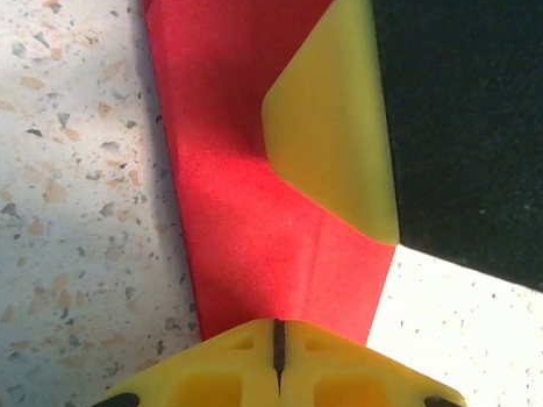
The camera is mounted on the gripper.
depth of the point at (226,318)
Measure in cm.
9.9 centimeters.
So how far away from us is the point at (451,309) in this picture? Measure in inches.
6.5 inches.
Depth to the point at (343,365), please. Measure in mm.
73 millimeters.
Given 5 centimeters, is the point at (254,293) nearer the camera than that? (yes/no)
No.
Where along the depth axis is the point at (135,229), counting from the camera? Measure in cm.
9.1 centimeters.
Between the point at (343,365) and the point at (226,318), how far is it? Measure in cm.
3.4 centimeters.
